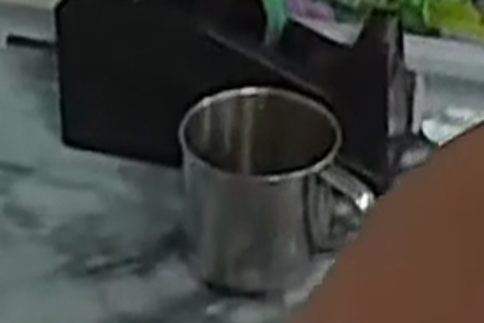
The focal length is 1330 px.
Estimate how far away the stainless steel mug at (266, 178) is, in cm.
70.9
